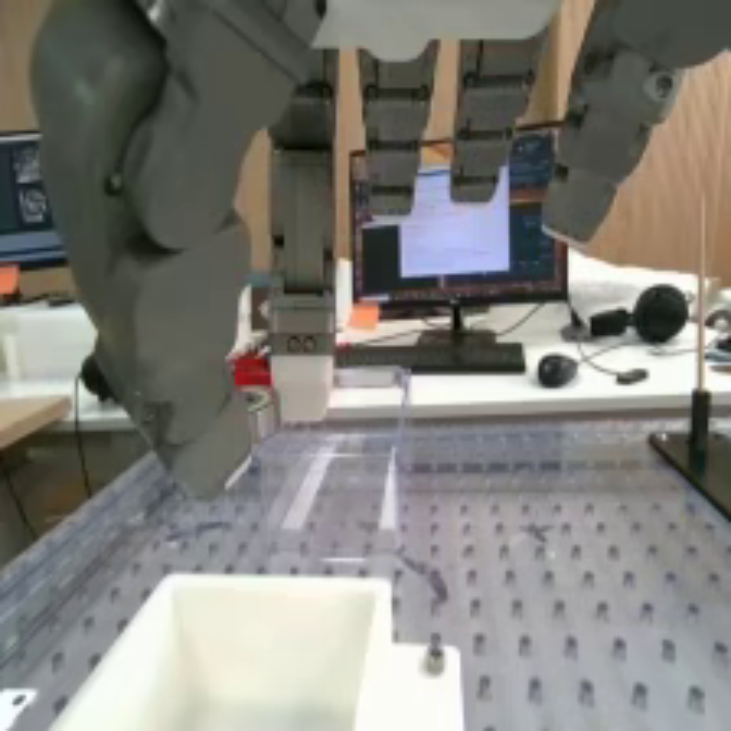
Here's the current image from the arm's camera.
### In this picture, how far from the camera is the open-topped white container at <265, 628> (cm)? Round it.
roughly 21 centimetres

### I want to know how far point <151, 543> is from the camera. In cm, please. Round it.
roughly 35 centimetres

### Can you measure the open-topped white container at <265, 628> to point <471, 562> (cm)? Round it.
roughly 15 centimetres

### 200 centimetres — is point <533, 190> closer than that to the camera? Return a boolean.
true

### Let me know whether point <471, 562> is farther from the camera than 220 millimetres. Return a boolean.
true

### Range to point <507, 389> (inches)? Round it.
roughly 32 inches

